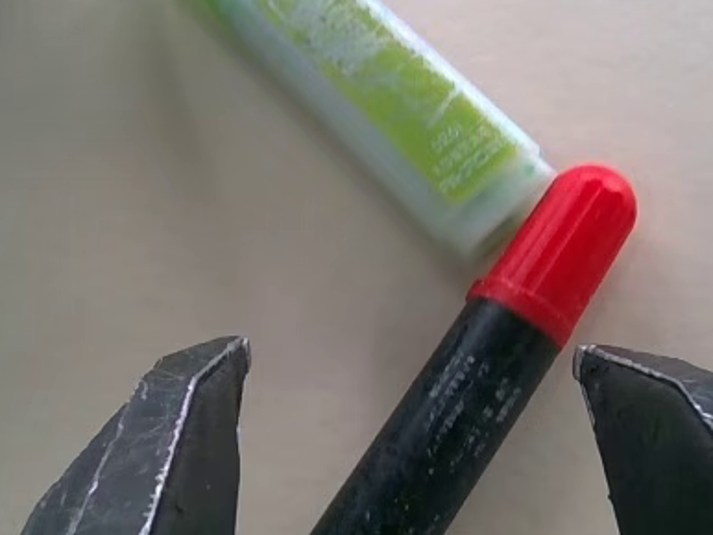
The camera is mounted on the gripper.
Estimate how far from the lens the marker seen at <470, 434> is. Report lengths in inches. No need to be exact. 5 in.
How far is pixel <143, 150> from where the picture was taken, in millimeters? 155 mm.
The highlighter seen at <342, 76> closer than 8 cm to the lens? Nope.
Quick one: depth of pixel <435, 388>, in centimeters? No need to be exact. 12 cm.
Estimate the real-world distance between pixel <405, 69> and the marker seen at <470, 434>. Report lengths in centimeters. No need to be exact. 7 cm.
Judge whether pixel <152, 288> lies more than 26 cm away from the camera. Nope.
